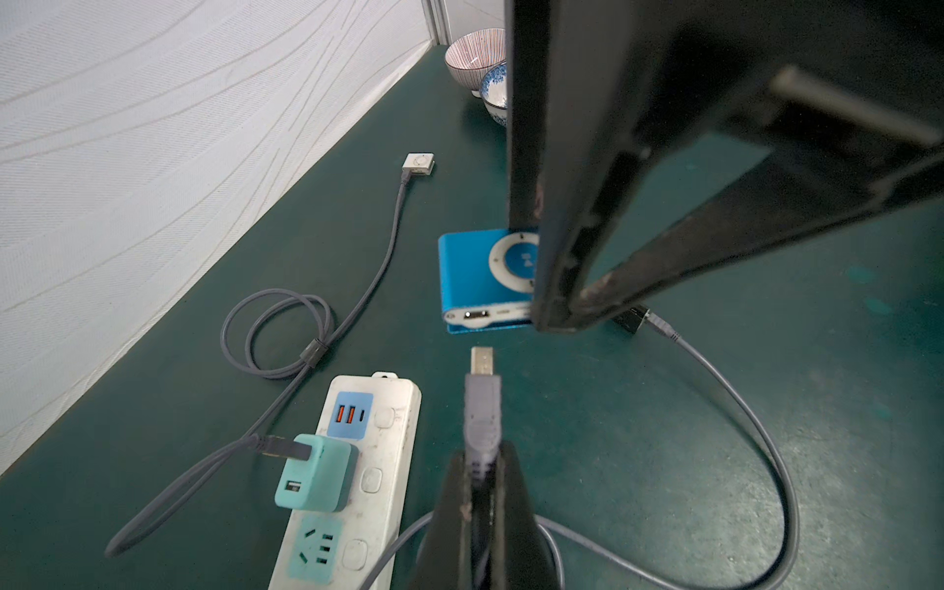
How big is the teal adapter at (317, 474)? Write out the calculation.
Actual span ≈ 4.6 cm
Edges: (284, 466), (350, 483)
Span in the image = √((350 - 284)² + (483 - 466)²) = 68 px
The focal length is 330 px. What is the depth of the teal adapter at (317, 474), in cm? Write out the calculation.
Distance from the camera = focal length × actual span / span in the image = 330 × 4.6 / 68 = 22.3 cm
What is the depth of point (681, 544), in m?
0.216
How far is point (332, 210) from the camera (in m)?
0.463
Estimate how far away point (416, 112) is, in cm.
55.2
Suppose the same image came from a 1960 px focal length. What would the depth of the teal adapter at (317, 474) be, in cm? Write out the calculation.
Distance from the camera = focal length × actual span / span in the image = 1960 × 4.6 / 68 = 132.6 cm
